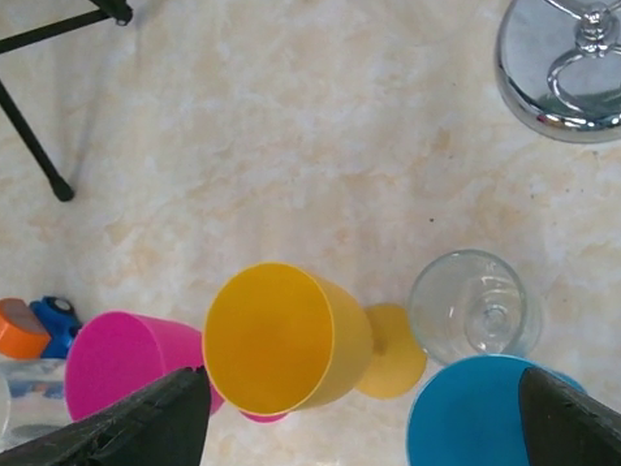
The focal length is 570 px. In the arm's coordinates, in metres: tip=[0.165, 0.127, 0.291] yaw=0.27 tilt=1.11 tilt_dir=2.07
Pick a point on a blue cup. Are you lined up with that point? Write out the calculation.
Blue cup: pixel (468, 448)
Where the gripper would land, going straight down: (476, 392)
Error right in the picture ~ -0.006 m
Error up in the picture ~ -0.026 m
Picture right, in the arm's axes = (cos(yaw), sin(yaw)) = (cos(0.27), sin(0.27)) = (0.964, 0.267)
Picture up, in the arm's axes = (-sin(yaw), cos(yaw)) = (-0.267, 0.964)
Move = error right * picture right + error up * picture up = -0.006 * (0.964, 0.267) + (-0.026) * (-0.267, 0.964) = (0.001, -0.027) m
New position = tip + move = (0.165, 0.127) + (0.001, -0.027) = (0.166, 0.100) m
Length of the move = sqrt(0.001**2 + (-0.027)**2) = 0.027 m
Lined up (within 0.02 m)? 0.027 >= 0.02, so no
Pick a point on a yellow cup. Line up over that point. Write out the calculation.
Yellow cup: pixel (294, 342)
Where the gripper would land, going straight down: (476, 392)
Error right in the picture ~ -0.112 m
Error up in the picture ~ 0.030 m
Picture right, in the arm's axes = (cos(yaw), sin(yaw)) = (cos(0.27), sin(0.27)) = (0.964, 0.267)
Picture up, in the arm's axes = (-sin(yaw), cos(yaw)) = (-0.267, 0.964)
Move = error right * picture right + error up * picture up = -0.112 * (0.964, 0.267) + 0.030 * (-0.267, 0.964) = (-0.116, -0.001) m
New position = tip + move = (0.165, 0.127) + (-0.116, -0.001) = (0.049, 0.126) m
Length of the move = sqrt((-0.116)**2 + (-0.001)**2) = 0.116 m
Lined up before moving (within 0.02 m)? 0.116 >= 0.02, so no
